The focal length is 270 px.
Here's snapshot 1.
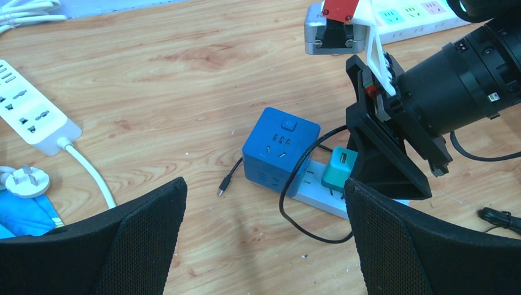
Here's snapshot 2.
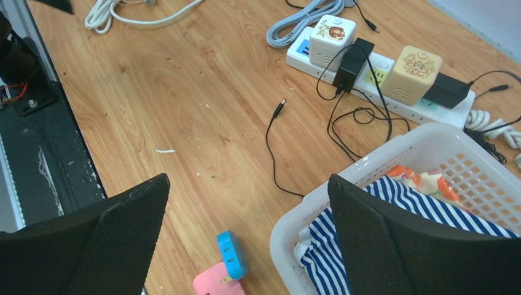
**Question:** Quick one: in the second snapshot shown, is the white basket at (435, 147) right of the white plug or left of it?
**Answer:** right

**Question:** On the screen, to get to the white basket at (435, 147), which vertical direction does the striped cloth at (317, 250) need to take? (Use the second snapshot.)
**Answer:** up

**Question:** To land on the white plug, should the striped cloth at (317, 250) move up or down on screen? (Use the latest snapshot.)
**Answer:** up

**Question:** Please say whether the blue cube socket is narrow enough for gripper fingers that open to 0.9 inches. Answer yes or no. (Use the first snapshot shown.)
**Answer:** no

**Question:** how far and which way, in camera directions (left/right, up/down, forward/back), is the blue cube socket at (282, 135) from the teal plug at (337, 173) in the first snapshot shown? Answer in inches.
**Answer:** left by 2.1 inches, up by 1.4 inches and back by 0.2 inches

